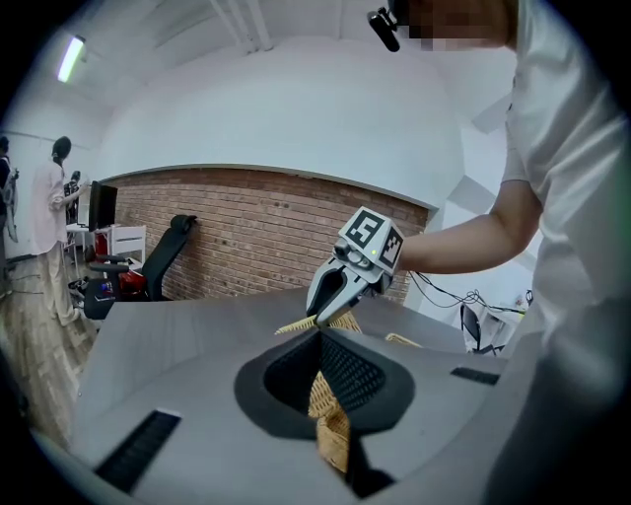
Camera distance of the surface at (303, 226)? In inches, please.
roughly 43.1 in

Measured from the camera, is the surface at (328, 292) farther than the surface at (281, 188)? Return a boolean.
false

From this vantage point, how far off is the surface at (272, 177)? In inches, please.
roughly 41.3 in

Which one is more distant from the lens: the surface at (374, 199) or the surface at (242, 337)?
the surface at (374, 199)

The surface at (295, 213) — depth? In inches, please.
roughly 42.6 in

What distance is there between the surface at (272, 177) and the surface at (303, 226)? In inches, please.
roughly 17.9 in

